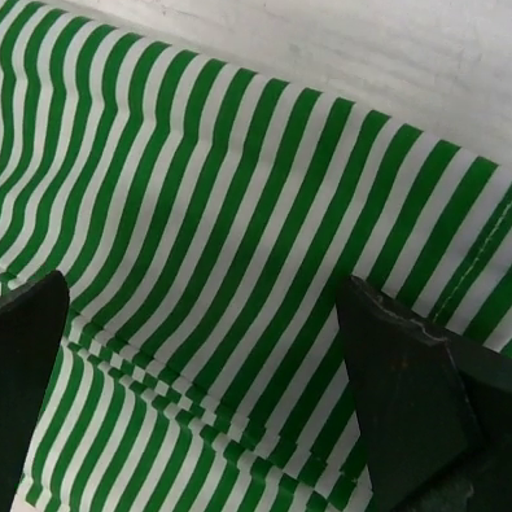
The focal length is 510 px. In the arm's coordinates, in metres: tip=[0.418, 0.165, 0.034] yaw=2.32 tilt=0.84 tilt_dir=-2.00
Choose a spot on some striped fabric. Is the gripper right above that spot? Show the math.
Striped fabric: pixel (1, 139)
Going straight down, the gripper lands at: (216, 280)
Offset right in the image ≈ -0.084 m
Offset up in the image ≈ 0.044 m
Image right, in the arm's axes = (cos(yaw), sin(yaw)) = (cos(2.32), sin(2.32)) = (-0.681, 0.732)
Image up, in the arm's axes = (-sin(yaw), cos(yaw)) = (-0.732, -0.681)
Move = offset right · image right + offset up · image up = -0.084 · (-0.681, 0.732) + 0.044 · (-0.732, -0.681) = (0.025, -0.091) m
Target = tip + move = (0.418, 0.165) + (0.025, -0.091) = (0.443, 0.074) m
Distance to move = √(0.025² + (-0.091)²) = 0.094 m
Lined up (within 0.02 m)? 0.094 ≥ 0.02, so no
